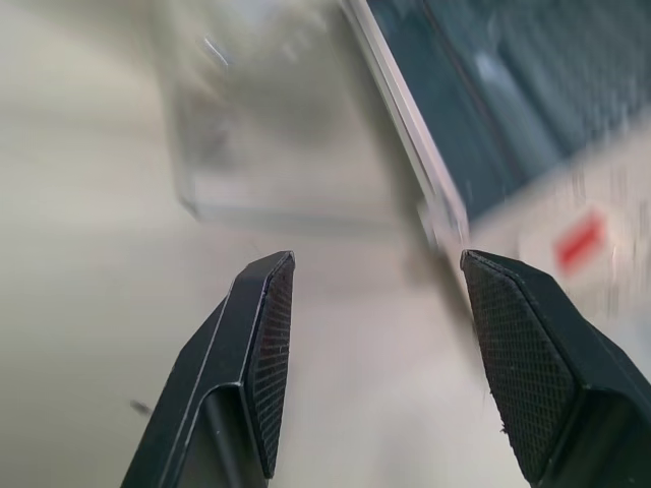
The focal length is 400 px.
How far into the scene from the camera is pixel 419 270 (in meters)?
0.22

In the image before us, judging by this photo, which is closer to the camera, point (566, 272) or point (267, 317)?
point (267, 317)

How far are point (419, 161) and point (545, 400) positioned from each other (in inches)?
6.91

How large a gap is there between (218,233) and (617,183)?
0.568ft

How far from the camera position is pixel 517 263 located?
8.4 cm

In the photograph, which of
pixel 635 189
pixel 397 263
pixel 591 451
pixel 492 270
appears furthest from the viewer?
pixel 397 263

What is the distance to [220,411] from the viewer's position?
60 mm

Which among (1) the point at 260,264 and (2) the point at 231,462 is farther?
(1) the point at 260,264

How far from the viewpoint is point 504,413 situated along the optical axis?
0.262 ft

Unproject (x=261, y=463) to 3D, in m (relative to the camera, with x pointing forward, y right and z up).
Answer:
(0.069, -0.010, -0.038)

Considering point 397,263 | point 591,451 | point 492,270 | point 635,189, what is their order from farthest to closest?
point 397,263
point 635,189
point 492,270
point 591,451

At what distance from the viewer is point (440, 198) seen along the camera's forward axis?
214 millimetres

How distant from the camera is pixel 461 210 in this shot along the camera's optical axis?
209 millimetres

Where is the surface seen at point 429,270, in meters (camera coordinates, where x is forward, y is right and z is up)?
(0.213, 0.057, -0.014)

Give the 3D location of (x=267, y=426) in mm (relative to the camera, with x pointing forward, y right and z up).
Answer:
(70, -10, -32)

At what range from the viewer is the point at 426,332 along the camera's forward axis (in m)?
0.21

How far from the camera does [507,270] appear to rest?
8.1 cm

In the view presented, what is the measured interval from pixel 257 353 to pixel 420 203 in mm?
181

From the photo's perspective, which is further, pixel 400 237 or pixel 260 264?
pixel 400 237

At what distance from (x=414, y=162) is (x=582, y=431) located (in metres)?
0.18

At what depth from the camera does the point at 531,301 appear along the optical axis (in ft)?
0.23

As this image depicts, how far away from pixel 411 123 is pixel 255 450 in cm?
20.1
